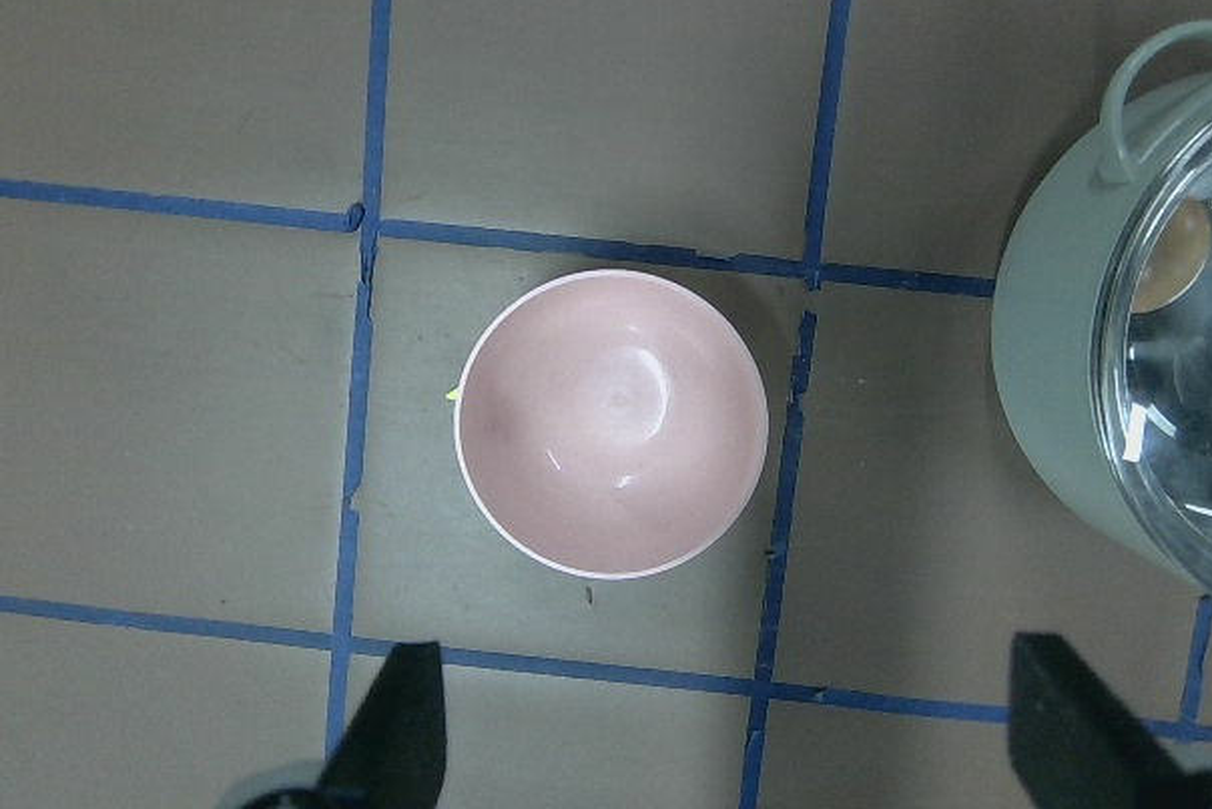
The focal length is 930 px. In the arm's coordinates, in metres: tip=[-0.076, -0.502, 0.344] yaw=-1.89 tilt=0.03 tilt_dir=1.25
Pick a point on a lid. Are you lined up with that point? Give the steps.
Lid: pixel (1188, 348)
Going straight down, the gripper lands at: (690, 375)
Gap right in the picture ≈ 0.246 m
Gap up in the picture ≈ 0.015 m
Picture right, in the arm's axes = (cos(yaw), sin(yaw)) = (cos(-1.89), sin(-1.89)) = (-0.314, -0.949)
Picture up, in the arm's axes = (-sin(yaw), cos(yaw)) = (0.949, -0.314)
Move = gap right · picture right + gap up · picture up = 0.246 · (-0.314, -0.949) + 0.015 · (0.949, -0.314) = (-0.063, -0.238) m
Target = tip + move = (-0.076, -0.502) + (-0.063, -0.238) = (-0.139, -0.740) m
Distance to move = √((-0.063)² + (-0.238)²) = 0.246 m
Lined up (within 0.02 m)? 0.246 ≥ 0.02, so no
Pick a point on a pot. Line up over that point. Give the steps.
Pot: pixel (1108, 265)
Going straight down, the gripper lands at: (690, 375)
Gap right in the picture ≈ 0.167 m
Gap up in the picture ≈ 0.059 m
Picture right, in the arm's axes = (cos(yaw), sin(yaw)) = (cos(-1.89), sin(-1.89)) = (-0.314, -0.949)
Picture up, in the arm's axes = (-sin(yaw), cos(yaw)) = (0.949, -0.314)
Move = gap right · picture right + gap up · picture up = 0.167 · (-0.314, -0.949) + 0.059 · (0.949, -0.314) = (0.004, -0.177) m
Target = tip + move = (-0.076, -0.502) + (0.004, -0.177) = (-0.072, -0.679) m
Distance to move = √(0.004² + (-0.177)²) = 0.177 m
Lined up before the move (within 0.02 m)? 0.177 ≥ 0.02, so no
